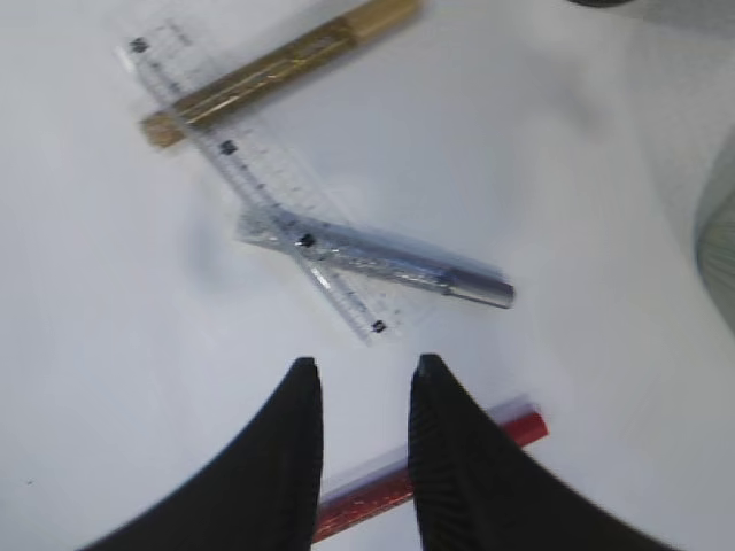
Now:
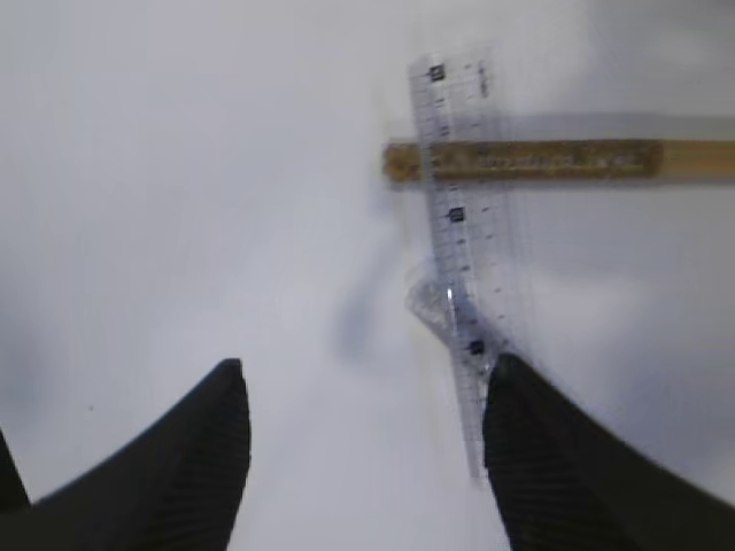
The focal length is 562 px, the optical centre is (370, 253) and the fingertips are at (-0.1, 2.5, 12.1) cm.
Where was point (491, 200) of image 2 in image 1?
[248, 122]
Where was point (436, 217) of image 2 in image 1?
[215, 157]
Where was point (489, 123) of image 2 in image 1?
[207, 63]
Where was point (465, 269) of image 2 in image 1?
[261, 186]
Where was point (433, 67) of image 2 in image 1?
[135, 41]
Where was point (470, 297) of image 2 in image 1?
[279, 206]
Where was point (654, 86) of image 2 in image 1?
out of view
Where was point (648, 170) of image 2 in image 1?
[348, 41]
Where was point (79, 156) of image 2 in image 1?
out of view
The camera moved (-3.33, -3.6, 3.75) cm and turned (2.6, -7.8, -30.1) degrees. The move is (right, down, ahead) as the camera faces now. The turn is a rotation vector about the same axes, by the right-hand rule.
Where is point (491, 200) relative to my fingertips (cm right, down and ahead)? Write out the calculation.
In image 1: (248, 122)
Lens distortion: small
Without the rotation = (248, 122) rotated by (-2.6, 7.8, 30.1) degrees = (397, 126)
Shift in x = 397 - 491 = -94 px
Pixels from centre = 397 - 370 = 27 px
Depth = (focal length * move right - pixels from centre * move ahead) / shift = (562 * (-3.33) - 27 * 3.75) / (-94) = (-1871.46 - 101.25) / (-94) = -1972.71 / (-94) = 21.0 cm
Right of the camera = (x - centre x) * depth / focal length = (491 - 370) * 21.0 / 562 = 4.5 cm
Down from the camera = (y - centre y) * depth / focal length = (200 - 253) * 21.0 / 562 = -2.0 cm
From the fingertips = (right, down, depth) - fingertips = (4.5, -2.0, 21.0) - (-0.1, 2.5, 12.1) = (4.6, -4.5, 8.9) cm
Is that point where the fingertips would close? no
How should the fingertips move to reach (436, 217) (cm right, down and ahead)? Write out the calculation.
In image 1: (215, 157)
Lens distortion: small
Without the rotation = (215, 157) rotated by (-2.6, 7.8, 30.1) degrees = (352, 140)
Shift in x = 352 - 436 = -84 px
Pixels from centre = 352 - 370 = -18 px
Depth = (focal length * move right - pixels from centre * move ahead) / shift = (562 * (-3.33) - (-18) * 3.75) / (-84) = (-1871.46 - (-67.5)) / (-84) = -1803.96 / (-84) = 21.5 cm
Right of the camera = (x - centre x) * depth / focal length = (436 - 370) * 21.5 / 562 = 2.5 cm
Down from the camera = (y - centre y) * depth / focal length = (217 - 253) * 21.5 / 562 = -1.4 cm
From the fingertips = (right, down, depth) - fingertips = (2.5, -1.4, 21.5) - (-0.1, 2.5, 12.1) = (2.6, -3.9, 9.4) cm
Is that point where the fingertips would close? no
